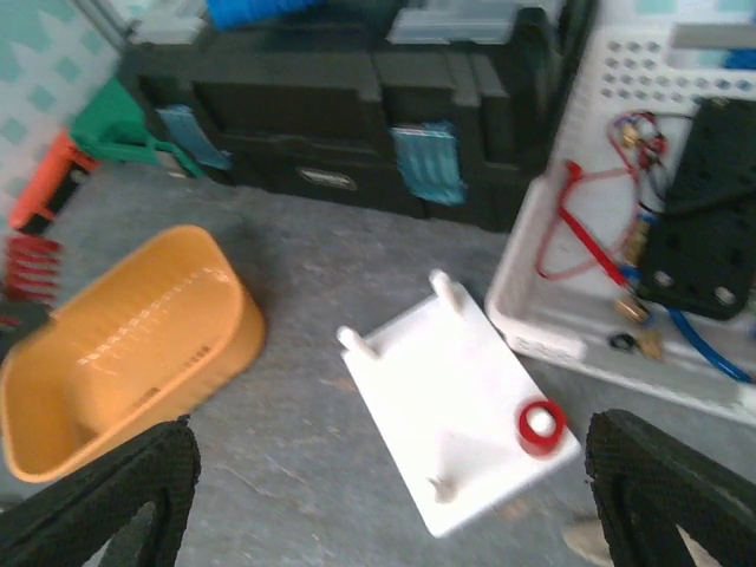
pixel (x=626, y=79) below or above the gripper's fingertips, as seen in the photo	above
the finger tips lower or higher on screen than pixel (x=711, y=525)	higher
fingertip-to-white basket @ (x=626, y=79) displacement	22.2 cm to the right; 5.0 cm up; 38.7 cm forward
